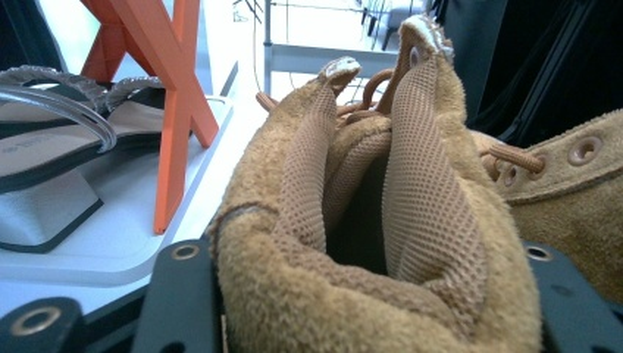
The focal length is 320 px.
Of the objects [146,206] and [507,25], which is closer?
[146,206]

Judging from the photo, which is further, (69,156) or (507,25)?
(507,25)

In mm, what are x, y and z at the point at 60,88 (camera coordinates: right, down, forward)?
(-270, -94, 342)

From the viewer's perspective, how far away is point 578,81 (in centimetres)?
100.3

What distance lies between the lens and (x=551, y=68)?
39.63 inches

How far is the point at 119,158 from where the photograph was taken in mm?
271

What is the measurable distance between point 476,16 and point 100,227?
1.63m

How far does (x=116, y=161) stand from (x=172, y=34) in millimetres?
132

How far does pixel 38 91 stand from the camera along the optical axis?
0.18m

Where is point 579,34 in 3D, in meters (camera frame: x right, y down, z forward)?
(0.785, -0.413, 0.927)

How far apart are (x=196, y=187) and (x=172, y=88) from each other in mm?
88

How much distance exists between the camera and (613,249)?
0.268ft

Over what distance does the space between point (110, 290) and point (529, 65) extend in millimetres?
1410

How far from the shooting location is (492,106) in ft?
4.46

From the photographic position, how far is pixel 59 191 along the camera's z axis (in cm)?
19.1

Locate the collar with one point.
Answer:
[426,183]

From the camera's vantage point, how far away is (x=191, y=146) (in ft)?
0.97

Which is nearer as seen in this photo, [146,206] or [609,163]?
[609,163]
